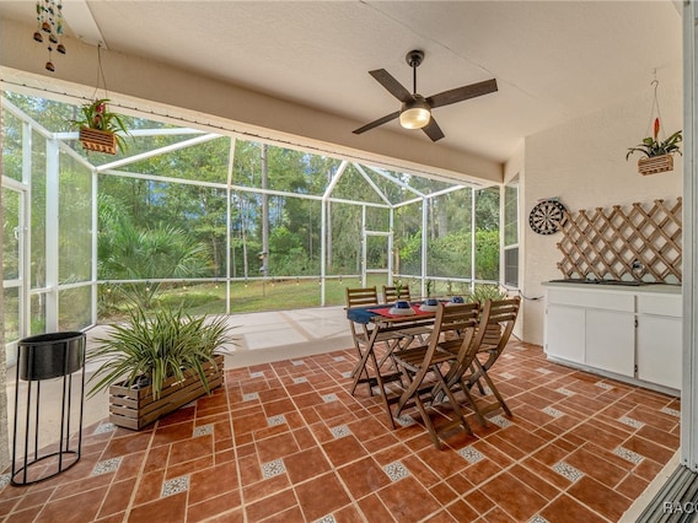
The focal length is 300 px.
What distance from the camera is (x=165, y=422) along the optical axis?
2232mm

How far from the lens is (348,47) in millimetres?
2317

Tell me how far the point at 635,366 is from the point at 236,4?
14.2 feet

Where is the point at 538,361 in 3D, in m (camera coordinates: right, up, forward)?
(2.21, -1.16, 3.36)

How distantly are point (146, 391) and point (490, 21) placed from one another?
3.55 m

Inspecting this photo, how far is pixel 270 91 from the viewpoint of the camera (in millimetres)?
2987

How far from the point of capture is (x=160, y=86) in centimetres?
261

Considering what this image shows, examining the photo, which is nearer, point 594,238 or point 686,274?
point 686,274

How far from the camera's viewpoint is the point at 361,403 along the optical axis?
2468 millimetres

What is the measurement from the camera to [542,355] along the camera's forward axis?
11.6 ft

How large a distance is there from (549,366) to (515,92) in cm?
293

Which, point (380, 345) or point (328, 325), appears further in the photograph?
point (328, 325)

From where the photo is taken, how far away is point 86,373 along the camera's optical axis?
3.02 m

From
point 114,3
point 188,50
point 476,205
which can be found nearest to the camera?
point 114,3

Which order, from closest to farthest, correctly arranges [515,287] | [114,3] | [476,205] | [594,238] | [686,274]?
1. [686,274]
2. [114,3]
3. [594,238]
4. [515,287]
5. [476,205]

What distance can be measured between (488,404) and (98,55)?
4.16m

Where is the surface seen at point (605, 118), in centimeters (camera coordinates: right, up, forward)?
(289, 161, 321)

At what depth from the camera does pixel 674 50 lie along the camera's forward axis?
226 cm

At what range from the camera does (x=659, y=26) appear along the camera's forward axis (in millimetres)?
2024

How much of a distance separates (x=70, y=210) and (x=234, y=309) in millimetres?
2697

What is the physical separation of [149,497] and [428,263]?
19.1ft

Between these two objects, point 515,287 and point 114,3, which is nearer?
point 114,3

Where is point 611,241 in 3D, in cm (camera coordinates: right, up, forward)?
(291, 22, 316)
